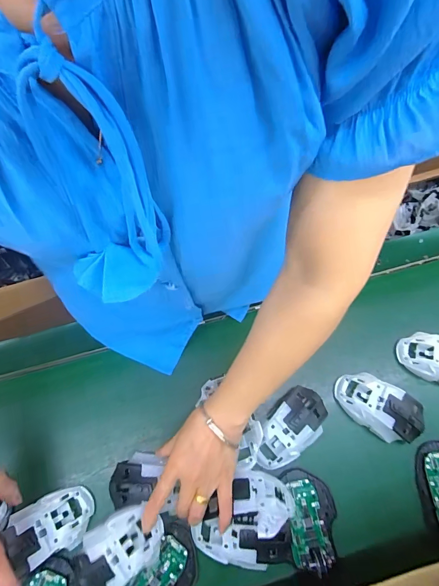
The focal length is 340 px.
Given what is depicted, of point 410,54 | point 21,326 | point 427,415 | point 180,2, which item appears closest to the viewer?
point 180,2

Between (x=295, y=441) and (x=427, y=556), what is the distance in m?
0.20

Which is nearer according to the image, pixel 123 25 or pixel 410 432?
pixel 123 25

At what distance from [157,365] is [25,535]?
0.784 feet

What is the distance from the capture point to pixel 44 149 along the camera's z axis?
0.16 m

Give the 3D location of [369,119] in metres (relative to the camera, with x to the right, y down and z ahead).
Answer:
(0.077, -0.089, 0.176)

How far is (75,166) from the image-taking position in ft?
0.56

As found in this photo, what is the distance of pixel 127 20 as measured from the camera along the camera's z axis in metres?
0.13

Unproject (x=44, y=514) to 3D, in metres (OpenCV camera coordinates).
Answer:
(-0.204, 0.257, 0.395)

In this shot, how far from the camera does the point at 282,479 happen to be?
1.424 ft

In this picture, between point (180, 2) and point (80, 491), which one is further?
point (80, 491)

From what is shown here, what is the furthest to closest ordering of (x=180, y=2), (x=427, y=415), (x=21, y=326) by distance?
1. (x=21, y=326)
2. (x=427, y=415)
3. (x=180, y=2)

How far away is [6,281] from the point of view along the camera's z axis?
2.220 feet

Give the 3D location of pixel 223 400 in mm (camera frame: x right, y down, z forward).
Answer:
(5, 118, 372)

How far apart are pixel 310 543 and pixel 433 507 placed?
0.531 feet

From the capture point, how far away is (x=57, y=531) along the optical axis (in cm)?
39.1

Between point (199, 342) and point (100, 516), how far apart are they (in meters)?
0.25

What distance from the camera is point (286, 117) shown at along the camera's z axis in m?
0.15

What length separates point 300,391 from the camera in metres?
0.47

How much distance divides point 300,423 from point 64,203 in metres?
0.38

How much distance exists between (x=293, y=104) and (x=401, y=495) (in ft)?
1.63

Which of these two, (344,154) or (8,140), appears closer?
(8,140)

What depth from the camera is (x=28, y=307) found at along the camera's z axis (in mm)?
564
